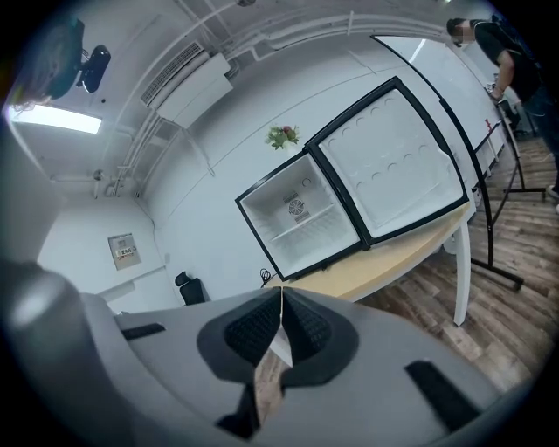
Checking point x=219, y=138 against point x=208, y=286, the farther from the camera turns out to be point x=208, y=286.
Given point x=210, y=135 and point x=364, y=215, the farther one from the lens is point x=210, y=135.
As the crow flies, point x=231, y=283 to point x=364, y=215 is 1.83 metres.
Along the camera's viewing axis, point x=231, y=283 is 1.69 metres out.
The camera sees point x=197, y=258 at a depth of 1.80 metres.
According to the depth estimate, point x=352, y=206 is 0.44 metres from the camera.
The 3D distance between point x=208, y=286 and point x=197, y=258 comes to 0.48 metres.
